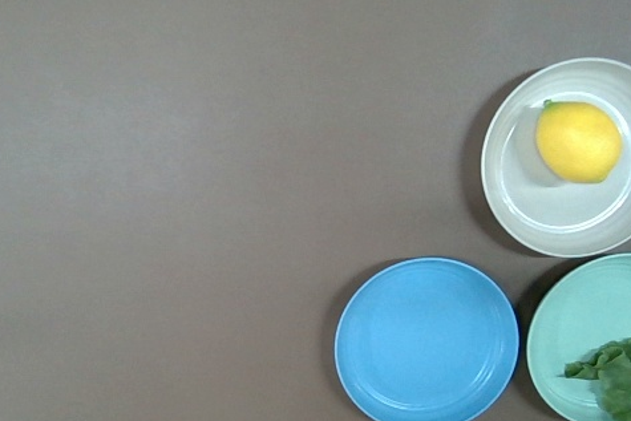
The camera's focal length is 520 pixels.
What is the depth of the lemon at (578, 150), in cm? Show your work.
True size ≈ 7.4 cm
Edge pixels: (577, 181), (580, 102)
Apparent size = √((580 - 577)² + (181 - 102)²) = 79 px
Distance from the camera = focal length × true size / apparent size = 520 × 7.4 / 79 = 48.7 cm
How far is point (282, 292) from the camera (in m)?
0.575
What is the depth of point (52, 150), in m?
0.553
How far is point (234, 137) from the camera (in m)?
0.546
